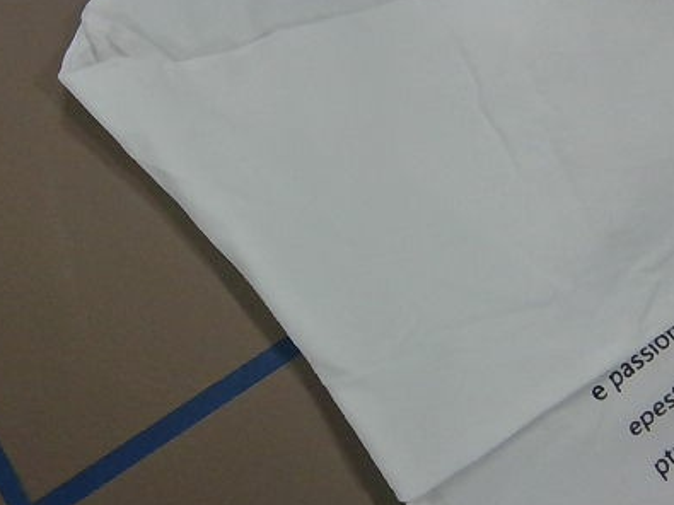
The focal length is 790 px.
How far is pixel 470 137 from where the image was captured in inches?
15.07

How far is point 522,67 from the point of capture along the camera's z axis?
1.290 feet

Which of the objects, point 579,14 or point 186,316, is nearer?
point 186,316

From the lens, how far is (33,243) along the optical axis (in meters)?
0.346

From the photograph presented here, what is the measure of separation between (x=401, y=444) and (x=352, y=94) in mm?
162

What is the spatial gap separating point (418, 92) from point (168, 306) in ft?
0.512

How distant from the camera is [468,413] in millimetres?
356

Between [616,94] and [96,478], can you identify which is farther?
[616,94]

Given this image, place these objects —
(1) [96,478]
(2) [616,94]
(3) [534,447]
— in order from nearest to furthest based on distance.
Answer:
(1) [96,478]
(3) [534,447]
(2) [616,94]

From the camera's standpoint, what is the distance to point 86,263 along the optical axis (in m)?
0.348

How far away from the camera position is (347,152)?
0.374 meters

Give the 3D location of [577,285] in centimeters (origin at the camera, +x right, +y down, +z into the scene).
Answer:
(11.0, 1.5, 37.6)

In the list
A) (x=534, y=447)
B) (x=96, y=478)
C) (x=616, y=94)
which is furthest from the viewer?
(x=616, y=94)

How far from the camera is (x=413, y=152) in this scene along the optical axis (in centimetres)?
37.8

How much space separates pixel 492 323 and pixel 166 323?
147mm

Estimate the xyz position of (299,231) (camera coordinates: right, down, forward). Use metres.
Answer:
(-0.017, -0.010, 0.363)

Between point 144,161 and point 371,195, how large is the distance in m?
0.106

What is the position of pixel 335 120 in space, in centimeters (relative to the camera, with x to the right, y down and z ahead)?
(-0.1, -6.3, 37.6)

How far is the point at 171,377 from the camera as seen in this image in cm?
34.6

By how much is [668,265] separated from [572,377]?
0.238ft

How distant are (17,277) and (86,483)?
9.4cm

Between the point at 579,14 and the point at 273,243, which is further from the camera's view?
the point at 579,14

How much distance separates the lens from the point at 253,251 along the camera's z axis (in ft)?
1.178
